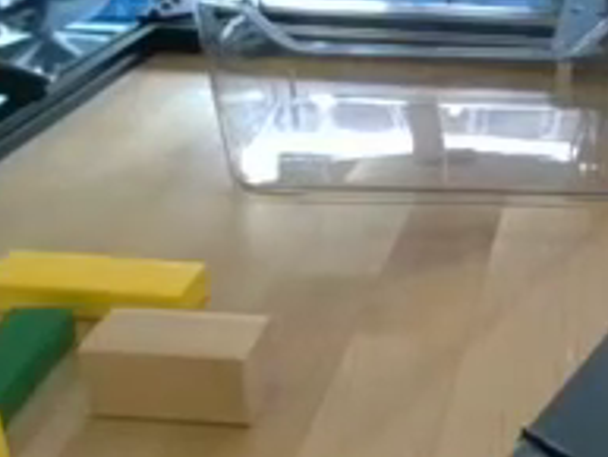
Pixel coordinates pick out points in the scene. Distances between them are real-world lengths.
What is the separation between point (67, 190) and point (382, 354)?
246mm

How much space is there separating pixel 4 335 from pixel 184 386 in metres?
0.083

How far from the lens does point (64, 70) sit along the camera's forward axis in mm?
735

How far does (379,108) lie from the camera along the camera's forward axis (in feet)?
1.841

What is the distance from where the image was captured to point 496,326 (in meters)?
0.445

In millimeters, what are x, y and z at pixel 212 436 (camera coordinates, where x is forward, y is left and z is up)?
(393, 30, -75)

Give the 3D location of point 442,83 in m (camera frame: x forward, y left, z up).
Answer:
(0.551, -0.075, 0.078)

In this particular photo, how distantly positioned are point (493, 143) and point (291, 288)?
0.478 feet

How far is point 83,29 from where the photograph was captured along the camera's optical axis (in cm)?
352.1

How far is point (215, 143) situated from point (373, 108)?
5.22 inches

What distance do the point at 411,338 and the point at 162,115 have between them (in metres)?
0.320

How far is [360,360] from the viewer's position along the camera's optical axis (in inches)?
16.92

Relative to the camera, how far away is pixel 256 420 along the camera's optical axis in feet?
1.315

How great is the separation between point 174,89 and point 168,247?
0.791ft

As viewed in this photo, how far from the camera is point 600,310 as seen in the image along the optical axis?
447 millimetres

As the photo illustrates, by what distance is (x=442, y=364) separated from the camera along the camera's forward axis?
16.59 inches

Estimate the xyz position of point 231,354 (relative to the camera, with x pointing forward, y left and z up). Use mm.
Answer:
(393, 24, -46)

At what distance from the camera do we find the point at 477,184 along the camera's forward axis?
568mm
